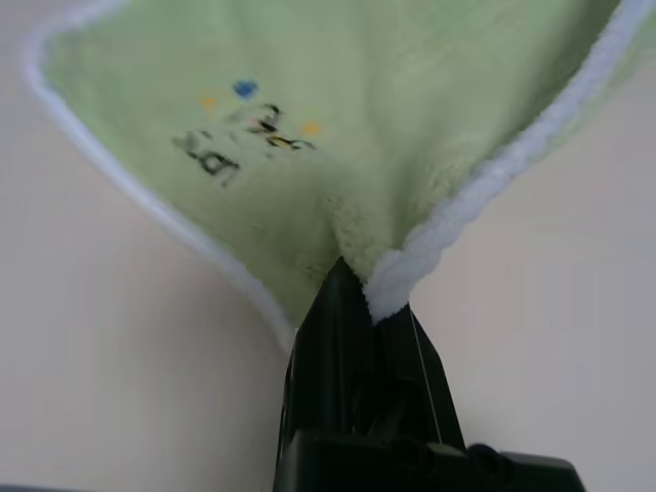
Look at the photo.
Estimate the camera's range to the point at (547, 429). No need to be exact.
0.13 m
Range to the point at (533, 250)? No need to be exact.
0.15 m
What's the depth of the point at (554, 218) in this frame? No need to be exact.
0.15 m
What distance is the point at (583, 273) from the camera at? No need to be exact.
0.14 m
what depth is the point at (454, 371) at
No need to be exact.
0.14 m
What's the camera depth reading for the point at (500, 265)? No need to be exact.
0.15 m
How far does the point at (523, 288) lie from the point of view of this shot? No need to be exact.
0.14 m
